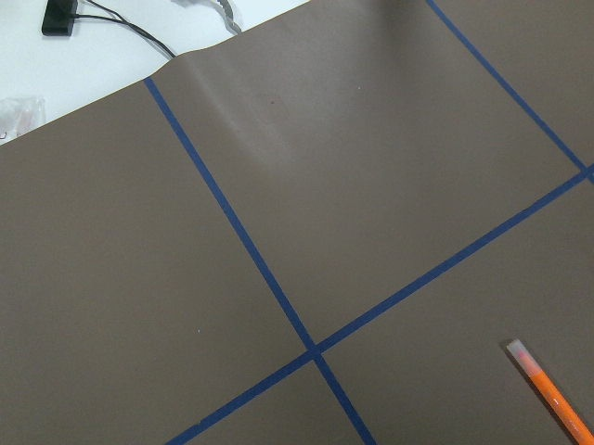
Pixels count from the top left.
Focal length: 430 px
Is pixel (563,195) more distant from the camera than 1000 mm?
No
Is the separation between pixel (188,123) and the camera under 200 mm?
No
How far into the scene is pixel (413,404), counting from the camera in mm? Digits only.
441
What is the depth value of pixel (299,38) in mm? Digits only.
584
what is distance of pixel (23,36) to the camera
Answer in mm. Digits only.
697
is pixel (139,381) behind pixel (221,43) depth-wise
No
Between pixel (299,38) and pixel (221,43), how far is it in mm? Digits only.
105
